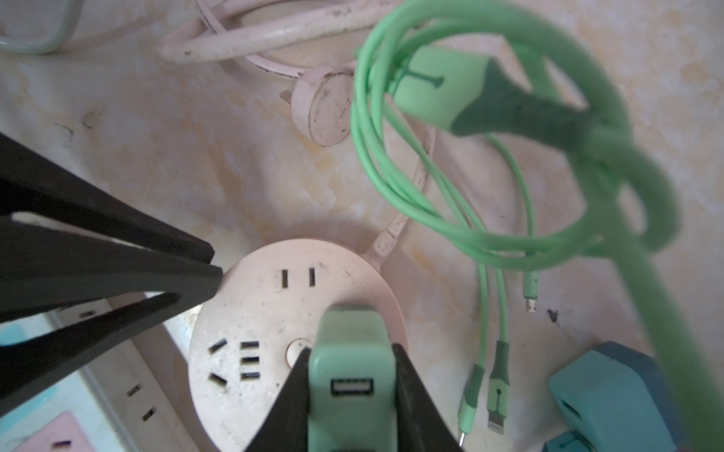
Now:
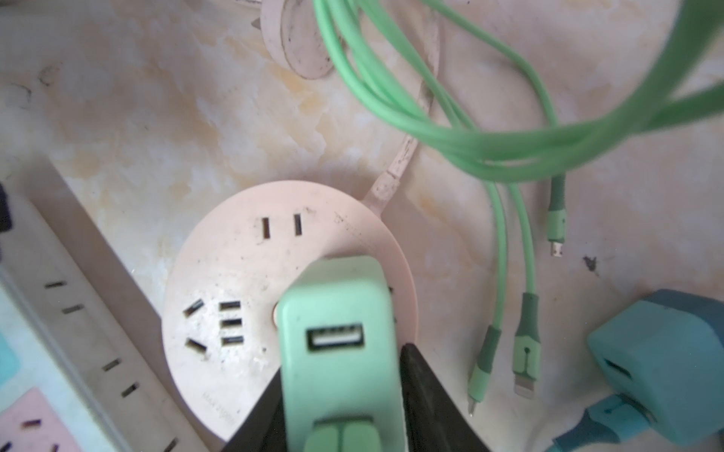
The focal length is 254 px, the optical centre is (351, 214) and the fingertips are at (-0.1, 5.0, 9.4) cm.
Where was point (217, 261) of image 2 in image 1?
[241, 306]
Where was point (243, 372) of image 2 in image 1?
[257, 404]
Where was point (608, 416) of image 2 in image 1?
[562, 450]
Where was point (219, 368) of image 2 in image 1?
[237, 400]
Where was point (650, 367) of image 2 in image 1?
[595, 410]
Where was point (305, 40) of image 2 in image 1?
[327, 119]
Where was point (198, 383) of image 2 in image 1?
[217, 413]
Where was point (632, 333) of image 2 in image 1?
[583, 379]
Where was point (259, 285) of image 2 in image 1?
[276, 328]
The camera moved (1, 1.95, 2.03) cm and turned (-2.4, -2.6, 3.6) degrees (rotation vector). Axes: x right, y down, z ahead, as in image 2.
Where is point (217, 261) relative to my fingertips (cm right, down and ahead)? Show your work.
Match in image 1: (241, 306)
Lens distortion: small
Without the rotation = (241, 306) rotated by (2.4, 2.6, -3.6) degrees = (261, 299)
Shift in x = 261 - 217 = 44 px
Pixels from centre = 261 - 351 = -90 px
Depth = (focal length * move right - pixels from centre * move ahead) / shift = (254 * 1 - (-90) * 2.03) / 44 = (254 - (-182.7)) / 44 = 436.7 / 44 = 9.9 cm
Right of the camera = (x - centre x) * depth / focal length = (217 - 351) * 9.9 / 254 = -5.2 cm
Down from the camera = (y - centre y) * depth / focal length = (261 - 214) * 9.9 / 254 = 1.8 cm
From the fingertips = (right, down, depth) - fingertips = (-5.2, 1.8, 9.9) - (-0.1, 5.0, 9.4) = (-5.1, -3.2, 0.5) cm
Between the fingers? no
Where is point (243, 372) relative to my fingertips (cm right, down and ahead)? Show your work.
Match in image 1: (257, 404)
Lens distortion: small
Without the rotation = (257, 404) rotated by (2.4, 2.6, -3.6) degrees = (284, 390)
Shift in x = 284 - 243 = 41 px
Pixels from centre = 284 - 351 = -67 px
Depth = (focal length * move right - pixels from centre * move ahead) / shift = (254 * 1 - (-67) * 2.03) / 41 = (254 - (-136.01)) / 41 = 390.01 / 41 = 9.5 cm
Right of the camera ≈ -4.1 cm
Down from the camera ≈ 5.5 cm
From the fingertips = (right, down, depth) - fingertips = (-4.1, 5.5, 9.5) - (-0.1, 5.0, 9.4) = (-4.0, 0.5, 0.1) cm
Between the fingers? maybe
